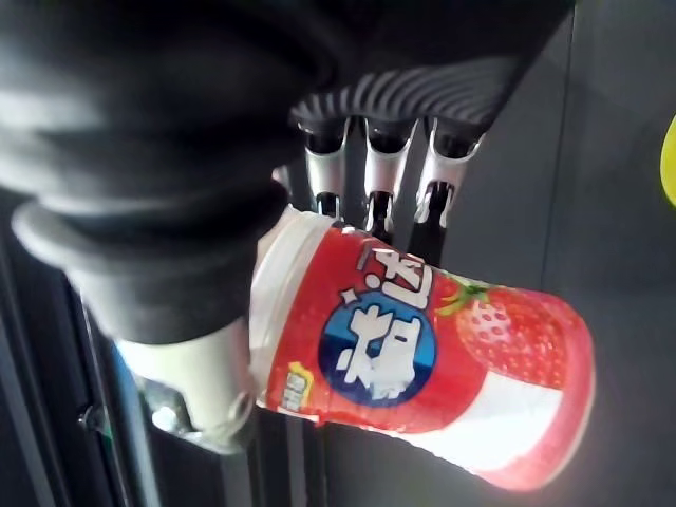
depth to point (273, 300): 9.1 centimetres.
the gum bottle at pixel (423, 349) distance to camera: 9.1 centimetres.
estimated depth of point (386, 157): 13.8 centimetres.
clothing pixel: Clothing not found.
